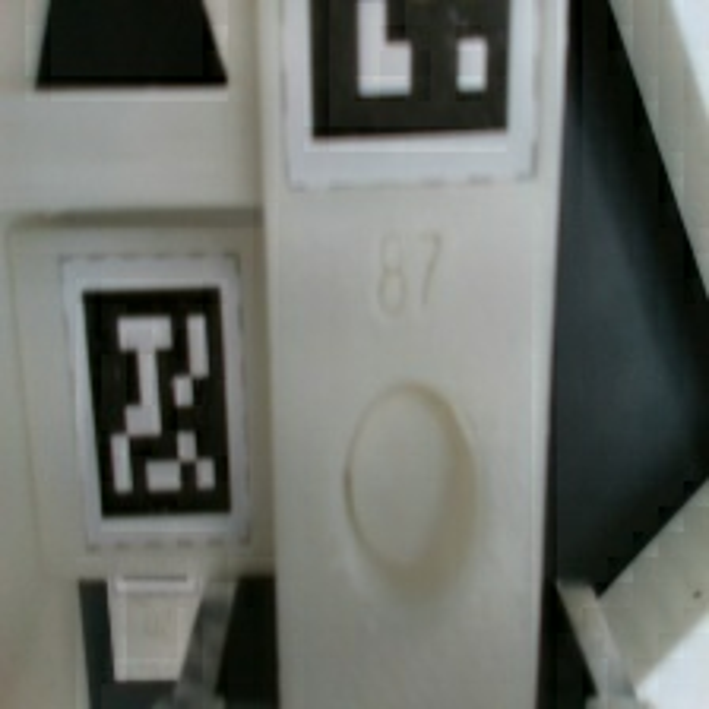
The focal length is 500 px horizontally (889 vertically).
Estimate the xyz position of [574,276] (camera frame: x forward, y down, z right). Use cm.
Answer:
(17.0, -1.4, 7.3)

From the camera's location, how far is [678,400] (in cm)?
17.6

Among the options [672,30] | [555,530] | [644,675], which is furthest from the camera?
[555,530]

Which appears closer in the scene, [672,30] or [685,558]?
[672,30]

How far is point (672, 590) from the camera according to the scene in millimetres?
168

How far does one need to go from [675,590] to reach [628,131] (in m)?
0.09

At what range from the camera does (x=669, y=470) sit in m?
0.18

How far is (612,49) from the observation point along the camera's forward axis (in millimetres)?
160

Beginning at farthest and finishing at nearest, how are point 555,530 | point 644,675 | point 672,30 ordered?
point 555,530
point 644,675
point 672,30

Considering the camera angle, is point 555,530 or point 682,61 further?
point 555,530

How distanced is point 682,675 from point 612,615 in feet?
0.08

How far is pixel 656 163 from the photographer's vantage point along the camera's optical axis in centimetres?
16.6

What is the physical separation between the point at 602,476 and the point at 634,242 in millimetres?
48

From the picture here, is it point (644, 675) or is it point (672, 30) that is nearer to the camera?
point (672, 30)

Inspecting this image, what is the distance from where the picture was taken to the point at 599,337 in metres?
0.17

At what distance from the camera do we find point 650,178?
0.545 ft

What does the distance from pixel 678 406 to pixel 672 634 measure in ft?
0.15

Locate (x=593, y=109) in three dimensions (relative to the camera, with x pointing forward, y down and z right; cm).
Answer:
(16.3, -4.4, 7.6)

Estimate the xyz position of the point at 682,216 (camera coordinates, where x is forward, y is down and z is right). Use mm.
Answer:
(167, -25, 107)

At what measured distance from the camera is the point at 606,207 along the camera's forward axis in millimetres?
167

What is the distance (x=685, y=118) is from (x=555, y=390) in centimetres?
6.1

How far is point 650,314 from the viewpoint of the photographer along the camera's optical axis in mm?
172
